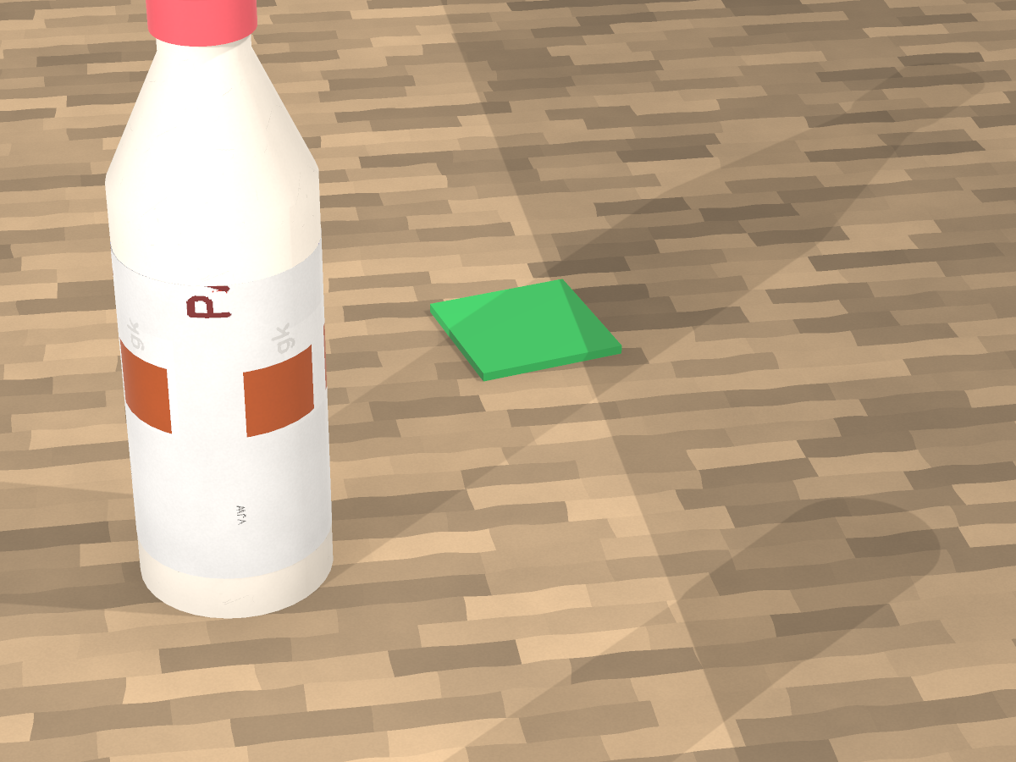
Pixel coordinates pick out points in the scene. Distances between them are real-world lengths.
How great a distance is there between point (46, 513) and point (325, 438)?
0.364ft

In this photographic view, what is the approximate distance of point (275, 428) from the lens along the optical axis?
2.157ft

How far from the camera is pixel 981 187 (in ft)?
3.102

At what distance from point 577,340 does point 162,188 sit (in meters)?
0.244

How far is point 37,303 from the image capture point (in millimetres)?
853

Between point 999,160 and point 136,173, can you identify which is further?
point 999,160

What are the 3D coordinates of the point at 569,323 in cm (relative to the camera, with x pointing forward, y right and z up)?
(83.6, 2.3, 2.1)

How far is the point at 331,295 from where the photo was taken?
86.0 cm

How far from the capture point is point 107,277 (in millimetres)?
871

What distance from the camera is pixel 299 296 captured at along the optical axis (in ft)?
2.111

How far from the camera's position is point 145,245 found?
2.052 ft

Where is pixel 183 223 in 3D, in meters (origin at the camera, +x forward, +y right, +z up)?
(0.617, -0.089, 0.043)

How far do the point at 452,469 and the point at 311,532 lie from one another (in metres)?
0.084

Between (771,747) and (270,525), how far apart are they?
0.162 meters

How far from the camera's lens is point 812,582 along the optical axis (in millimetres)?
706

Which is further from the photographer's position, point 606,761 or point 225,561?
point 225,561

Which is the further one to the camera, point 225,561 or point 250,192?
point 225,561

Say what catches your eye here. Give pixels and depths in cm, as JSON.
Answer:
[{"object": "bottle", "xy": [221, 323], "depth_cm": 63.3}]
